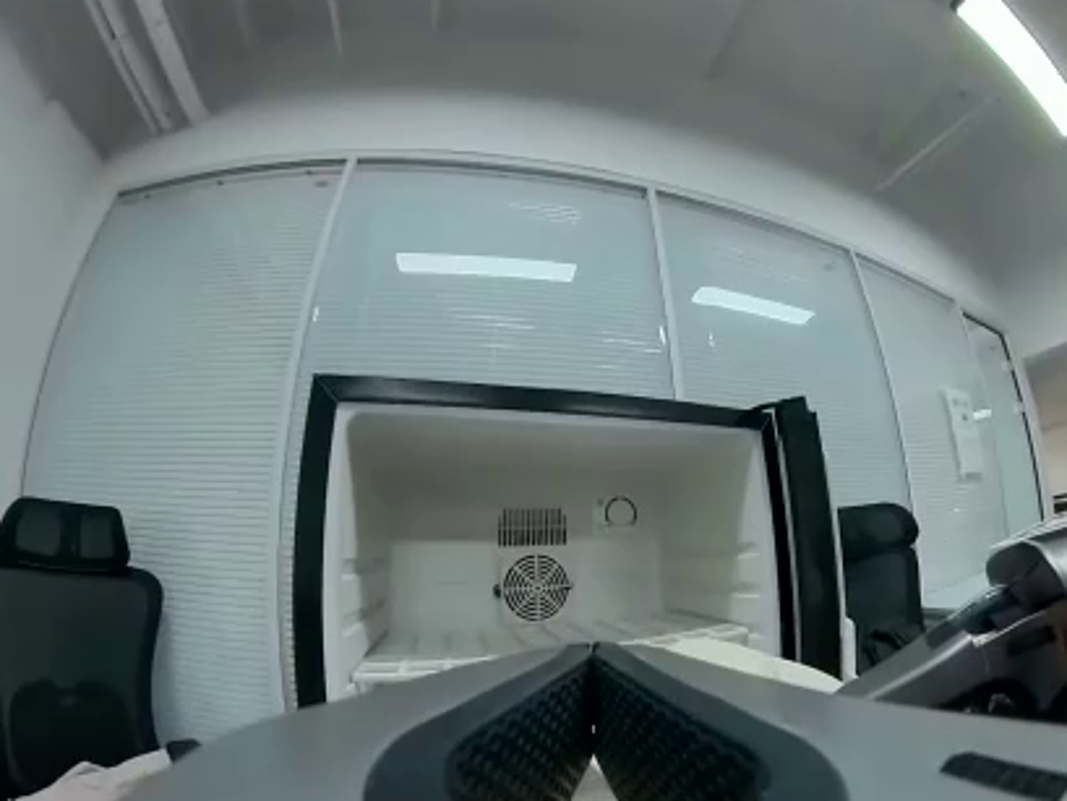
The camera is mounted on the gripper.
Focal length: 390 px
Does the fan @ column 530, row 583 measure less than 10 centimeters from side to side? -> yes
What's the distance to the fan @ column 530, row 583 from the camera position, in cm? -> 44.1
